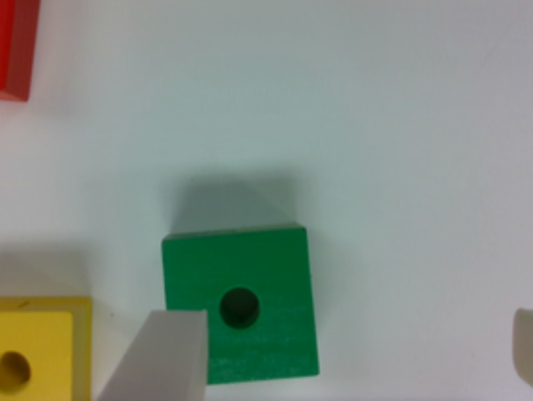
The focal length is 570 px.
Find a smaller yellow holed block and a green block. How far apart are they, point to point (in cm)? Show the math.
Smaller yellow holed block: pixel (21, 349), depth ~ 22.0 cm
Green block: pixel (247, 276), depth ~ 22.0 cm
Offset across the image ~ 9.0 cm
Depth offset = 22.0 - 22.0 = 0.0 cm
Distance = sqrt(offset across the image**2 + depth offset**2) = sqrt(9.0**2 + 0.0**2) = 9.0 cm
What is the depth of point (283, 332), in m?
0.220
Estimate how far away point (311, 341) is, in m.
0.219
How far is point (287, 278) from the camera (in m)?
0.220
